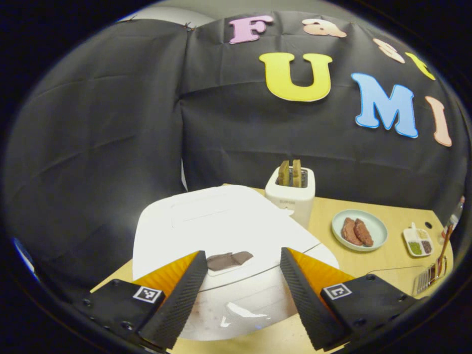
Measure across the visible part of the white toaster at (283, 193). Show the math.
Actual size ≈ 12.2 cm
Endpoints: (264, 189), (313, 199)
Size in the image = √((313 − 264)² + (199 − 189)²) = 50 px
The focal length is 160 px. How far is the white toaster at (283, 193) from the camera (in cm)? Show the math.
Depth = focal length × actual size / size in the image = 160 × 12.2 / 50 = 39.0 cm
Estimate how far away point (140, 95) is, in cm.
62.2
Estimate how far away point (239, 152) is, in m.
0.828
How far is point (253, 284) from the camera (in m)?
0.126
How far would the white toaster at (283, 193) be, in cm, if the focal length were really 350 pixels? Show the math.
Depth = focal length × actual size / size in the image = 350 × 12.2 / 50 = 85.4 cm
